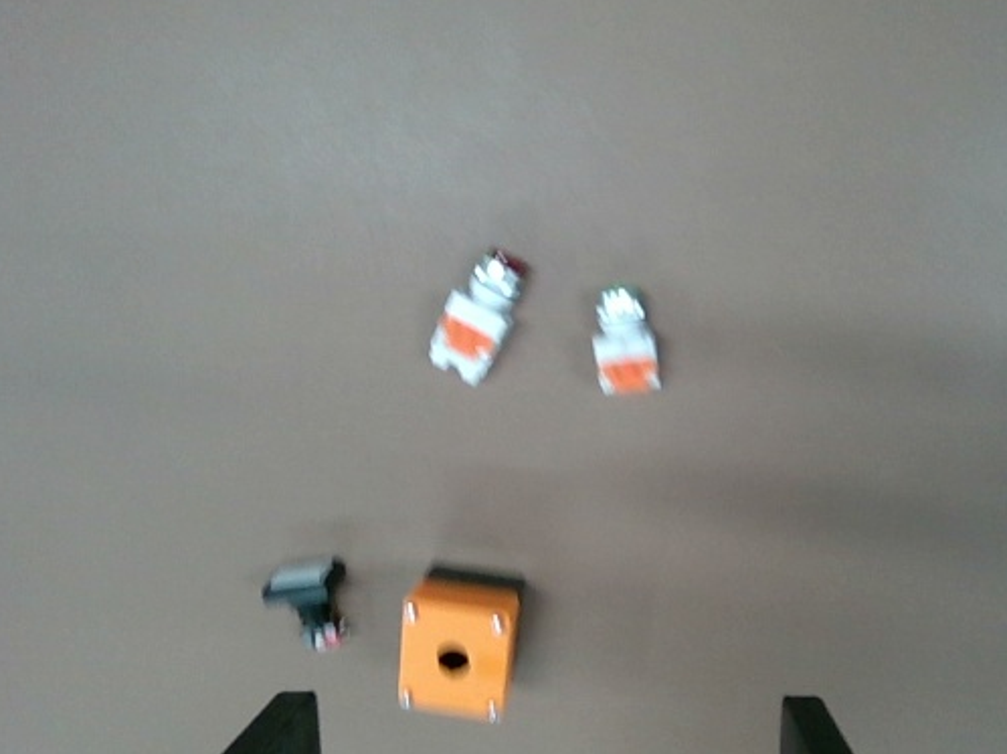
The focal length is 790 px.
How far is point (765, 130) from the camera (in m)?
0.480
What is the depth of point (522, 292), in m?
0.516
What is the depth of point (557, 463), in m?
0.544
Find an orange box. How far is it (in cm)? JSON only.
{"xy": [464, 611], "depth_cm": 50.8}
